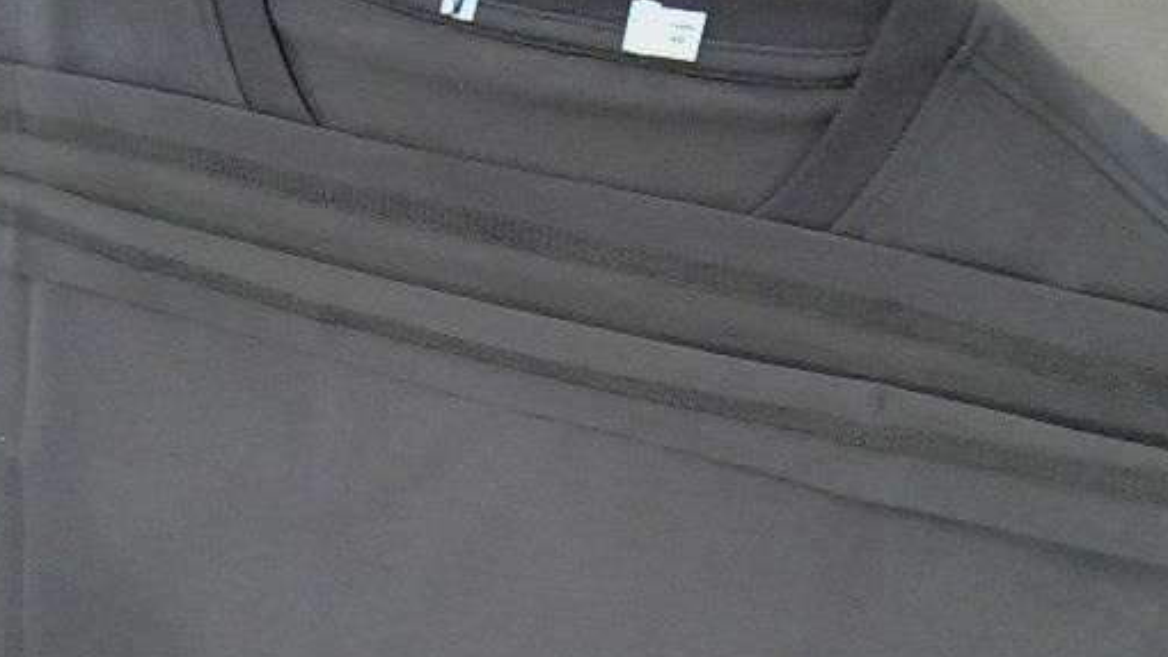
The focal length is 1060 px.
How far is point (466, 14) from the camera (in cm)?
28.3
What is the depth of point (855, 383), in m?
0.283
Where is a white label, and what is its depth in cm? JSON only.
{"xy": [658, 30], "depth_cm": 27.2}
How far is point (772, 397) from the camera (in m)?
0.290
